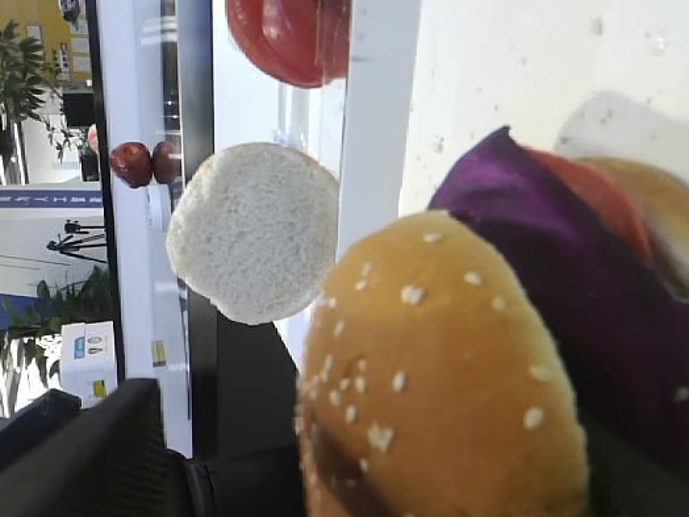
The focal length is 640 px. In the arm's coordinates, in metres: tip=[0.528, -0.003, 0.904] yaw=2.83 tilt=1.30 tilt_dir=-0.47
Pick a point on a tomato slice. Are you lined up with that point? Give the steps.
Tomato slice: pixel (588, 183)
Going straight down, the gripper lands at: (684, 382)
Error right in the image ≈ -0.006 m
Error up in the image ≈ 0.044 m
Image right, in the arm's axes = (cos(yaw), sin(yaw)) = (cos(2.83), sin(2.83)) = (-0.952, 0.307)
Image up, in the arm's axes = (-sin(yaw), cos(yaw)) = (-0.307, -0.952)
Move = error right · image right + error up · image up = -0.006 · (-0.952, 0.307) + 0.044 · (-0.307, -0.952) = (-0.008, -0.044) m
Target = tip + move = (0.528, -0.003) + (-0.008, -0.044) = (0.520, -0.047) m
Distance to move = √((-0.008)² + (-0.044)²) = 0.045 m
Lined up (within 0.02 m)? 0.045 ≥ 0.02, so no
